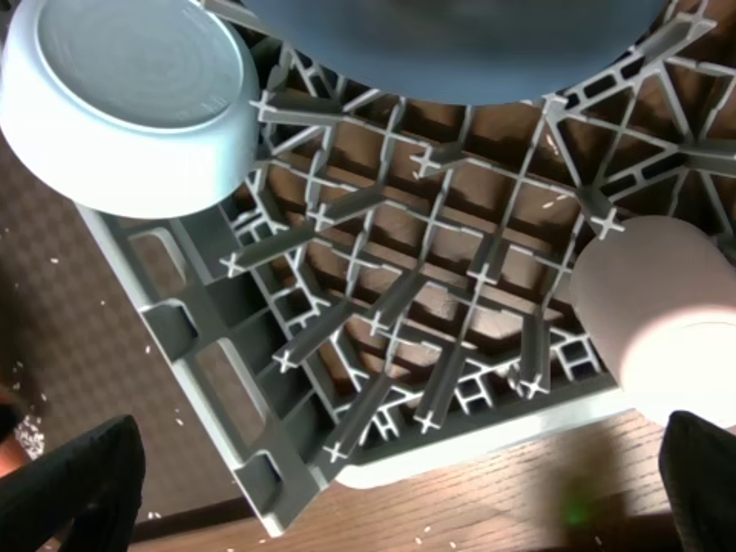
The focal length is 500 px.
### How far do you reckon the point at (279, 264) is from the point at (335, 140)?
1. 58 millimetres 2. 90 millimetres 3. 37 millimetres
2

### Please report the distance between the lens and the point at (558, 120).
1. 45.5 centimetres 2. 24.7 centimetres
2

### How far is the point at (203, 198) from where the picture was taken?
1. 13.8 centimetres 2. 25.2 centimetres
2

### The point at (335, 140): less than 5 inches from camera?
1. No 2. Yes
1

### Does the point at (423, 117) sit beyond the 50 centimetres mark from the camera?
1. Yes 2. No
2

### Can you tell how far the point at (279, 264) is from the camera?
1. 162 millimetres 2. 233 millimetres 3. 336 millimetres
3

